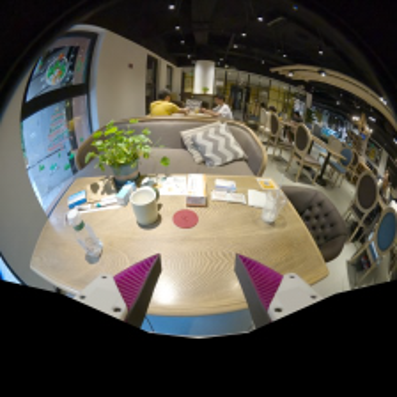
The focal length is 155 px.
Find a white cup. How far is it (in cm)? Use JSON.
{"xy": [146, 204], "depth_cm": 44.5}
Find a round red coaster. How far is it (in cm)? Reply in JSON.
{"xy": [187, 220], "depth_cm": 53.2}
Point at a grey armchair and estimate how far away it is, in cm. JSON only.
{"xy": [328, 216], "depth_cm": 69.6}
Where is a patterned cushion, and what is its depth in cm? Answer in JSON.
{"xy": [213, 146], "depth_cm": 131.5}
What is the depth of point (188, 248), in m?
0.442
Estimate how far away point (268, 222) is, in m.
0.544
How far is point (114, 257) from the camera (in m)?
0.387
